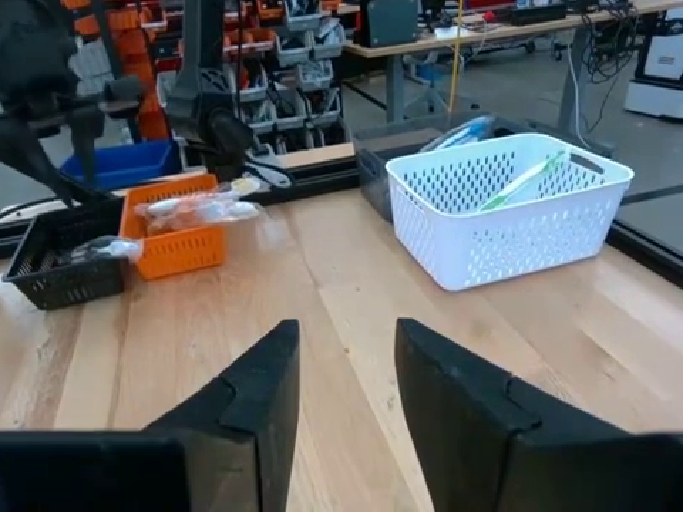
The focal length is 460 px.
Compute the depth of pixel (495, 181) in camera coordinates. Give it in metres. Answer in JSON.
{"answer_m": 0.552}
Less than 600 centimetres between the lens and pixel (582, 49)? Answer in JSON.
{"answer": true}
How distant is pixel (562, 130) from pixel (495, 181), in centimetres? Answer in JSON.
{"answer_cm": 269.4}
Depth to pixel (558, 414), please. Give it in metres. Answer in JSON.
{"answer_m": 0.064}
